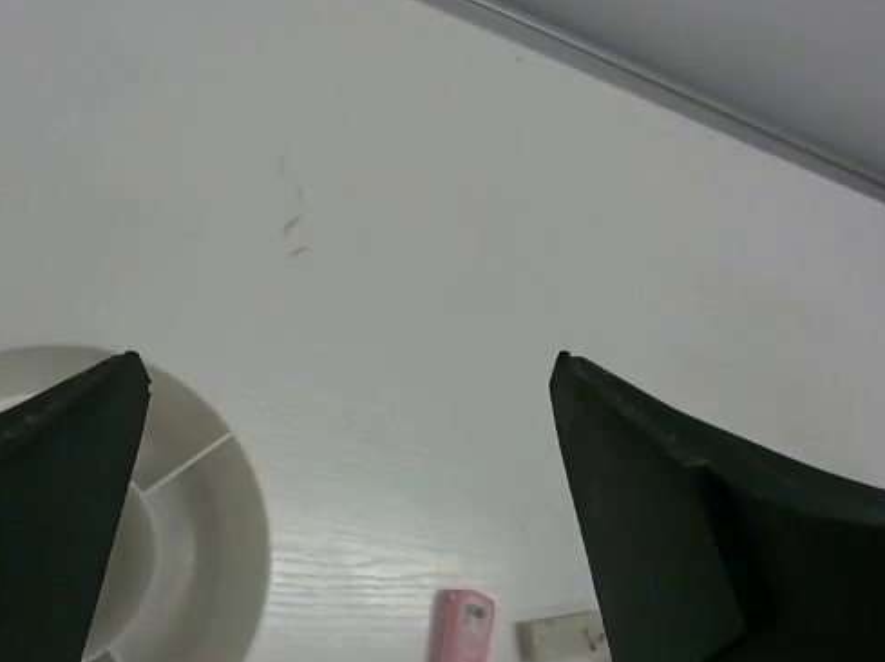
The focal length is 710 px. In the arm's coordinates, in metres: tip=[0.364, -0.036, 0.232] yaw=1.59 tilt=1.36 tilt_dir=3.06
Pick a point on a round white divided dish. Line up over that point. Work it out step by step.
Round white divided dish: pixel (187, 574)
Where the gripper would land: (163, 522)
Gap right in the image ≈ 0.014 m
Gap up in the image ≈ -0.022 m
Image right, in the arm's axes = (cos(yaw), sin(yaw)) = (cos(1.59), sin(1.59)) = (-0.019, 1.000)
Image up, in the arm's axes = (-sin(yaw), cos(yaw)) = (-1.000, -0.019)
Move = gap right × image right + gap up × image up = 0.014 × (-0.019, 1.000) + (-0.022) × (-1.000, -0.019) = (0.022, 0.014) m
Goal = tip + move = (0.364, -0.036) + (0.022, 0.014) = (0.386, -0.022) m
Length of the move = √(0.022² + 0.014²) = 0.026 m
Lined up before the move (within 0.02 m)? 0.026 ≥ 0.02, so no
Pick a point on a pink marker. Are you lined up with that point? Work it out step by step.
Pink marker: pixel (469, 612)
Where the gripper would land: (163, 522)
Gap right in the image ≈ 0.164 m
Gap up in the image ≈ -0.038 m
Image right, in the arm's axes = (cos(yaw), sin(yaw)) = (cos(1.59), sin(1.59)) = (-0.019, 1.000)
Image up, in the arm's axes = (-sin(yaw), cos(yaw)) = (-1.000, -0.019)
Move = gap right × image right + gap up × image up = 0.164 × (-0.019, 1.000) + (-0.038) × (-1.000, -0.019) = (0.035, 0.165) m
Goal = tip + move = (0.364, -0.036) + (0.035, 0.165) = (0.399, 0.129) m
Length of the move = √(0.035² + 0.165²) = 0.169 m
Lined up (within 0.02 m)? 0.169 ≥ 0.02, so no
